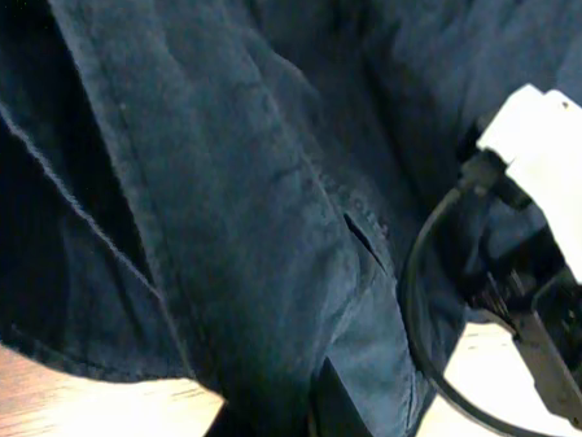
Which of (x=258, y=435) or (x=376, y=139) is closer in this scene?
(x=258, y=435)

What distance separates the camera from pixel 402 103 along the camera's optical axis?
0.258 meters

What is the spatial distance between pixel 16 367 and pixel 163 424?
0.375 feet

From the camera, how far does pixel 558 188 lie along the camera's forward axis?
0.164m

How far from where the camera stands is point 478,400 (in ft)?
1.005

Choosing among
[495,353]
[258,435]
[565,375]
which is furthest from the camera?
[495,353]

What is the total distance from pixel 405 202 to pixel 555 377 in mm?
131

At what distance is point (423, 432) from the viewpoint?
31.1cm

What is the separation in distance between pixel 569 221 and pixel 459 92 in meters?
0.120

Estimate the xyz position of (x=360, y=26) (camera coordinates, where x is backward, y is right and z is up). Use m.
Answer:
(-0.255, 0.042, 0.116)

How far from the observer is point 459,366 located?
0.301 m

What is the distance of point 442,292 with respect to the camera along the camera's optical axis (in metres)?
0.271

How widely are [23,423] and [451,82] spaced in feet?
1.254

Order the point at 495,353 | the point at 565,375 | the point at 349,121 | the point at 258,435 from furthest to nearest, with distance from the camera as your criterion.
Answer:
the point at 495,353 > the point at 349,121 > the point at 565,375 > the point at 258,435

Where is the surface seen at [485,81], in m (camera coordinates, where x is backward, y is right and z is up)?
(-0.250, 0.116, 0.082)

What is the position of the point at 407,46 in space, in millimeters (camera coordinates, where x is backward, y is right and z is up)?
(-253, 70, 104)

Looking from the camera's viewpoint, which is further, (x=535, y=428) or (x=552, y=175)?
(x=535, y=428)

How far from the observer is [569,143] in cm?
16.9

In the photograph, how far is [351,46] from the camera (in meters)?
0.257

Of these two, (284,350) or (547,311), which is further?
(547,311)

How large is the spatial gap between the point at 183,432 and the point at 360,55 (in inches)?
11.52

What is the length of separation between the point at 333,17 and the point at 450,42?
0.072 meters

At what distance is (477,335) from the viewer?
11.67 inches
